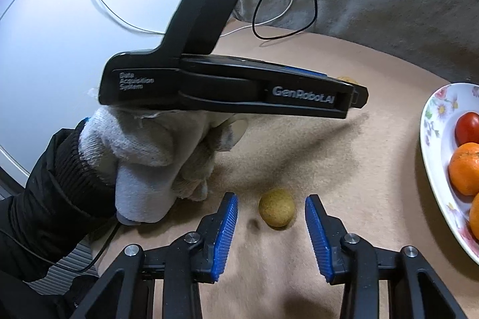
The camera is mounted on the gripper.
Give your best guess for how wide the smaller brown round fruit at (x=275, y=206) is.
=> 24 mm
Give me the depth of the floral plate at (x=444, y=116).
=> 129 mm
